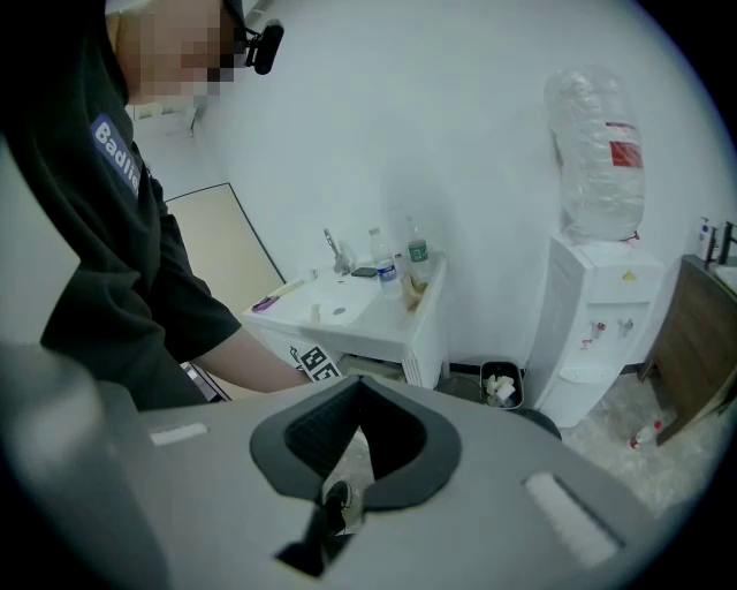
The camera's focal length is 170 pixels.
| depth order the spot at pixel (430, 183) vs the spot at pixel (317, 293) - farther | The spot at pixel (317, 293). |
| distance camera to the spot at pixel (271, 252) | 1291 millimeters. |
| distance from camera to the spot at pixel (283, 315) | 873 millimeters. |
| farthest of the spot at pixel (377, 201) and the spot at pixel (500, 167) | The spot at pixel (377, 201). |
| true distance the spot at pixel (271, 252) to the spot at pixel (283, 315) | 691 millimeters. |
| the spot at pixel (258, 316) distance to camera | 757 millimeters. |
